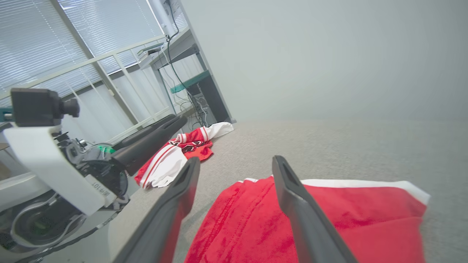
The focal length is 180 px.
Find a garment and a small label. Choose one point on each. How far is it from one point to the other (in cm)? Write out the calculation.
Garment: at (374, 210), depth ≈ 14.2 cm
Small label: at (103, 190), depth ≈ 16.5 cm
Gap across the image ≈ 23.4 cm
Depth gap = 16.5 − 14.2 = 2.3 cm
Straight-line distance = √(gap across the image² + depth gap²) = √(23.4² + 2.3²) = 23.5 cm
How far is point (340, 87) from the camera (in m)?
0.59
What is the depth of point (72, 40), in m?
1.92
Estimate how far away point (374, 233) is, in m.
0.13
